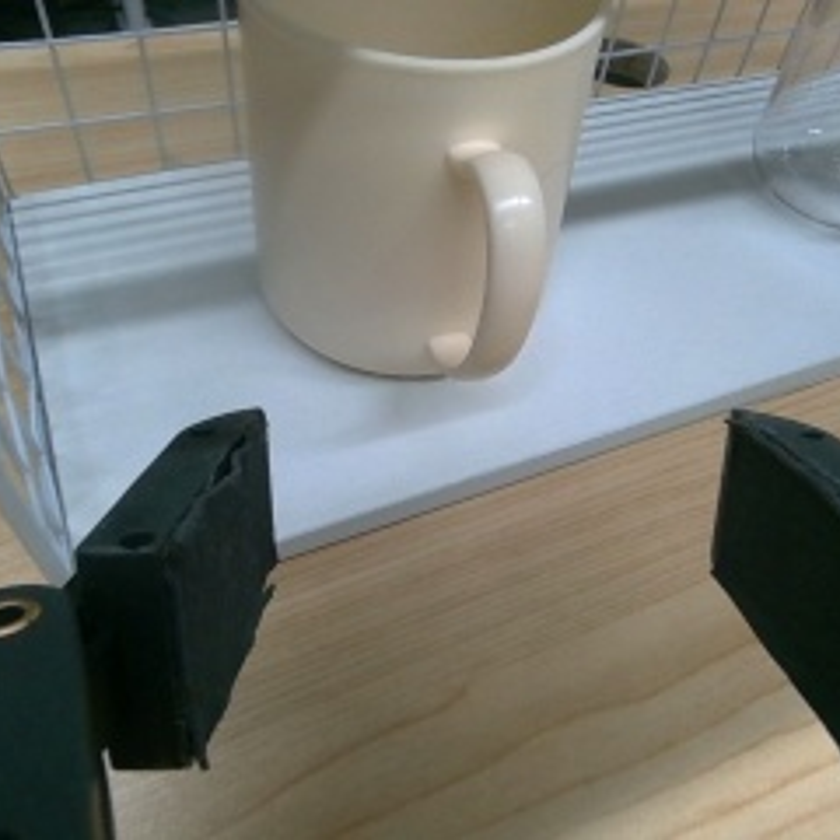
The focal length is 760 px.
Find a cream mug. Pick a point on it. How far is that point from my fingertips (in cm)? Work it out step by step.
Where the fingertips would meet: at (484, 471), depth ≈ 11.4 cm
Cream mug: at (379, 173), depth ≈ 15.6 cm
Forward = object depth - fingertip depth = 15.6 - 11.4 = 4.2 cm
Right of the fingertips ≈ -1.8 cm
Down from the fingertips ≈ -5.8 cm
Total distance = √(forward² + right² + down²) = √(4.2² + (-1.8)² + (-5.8)²) = 7.4 cm
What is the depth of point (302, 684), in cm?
17.5
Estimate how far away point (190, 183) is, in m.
0.26
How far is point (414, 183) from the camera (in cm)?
15.7
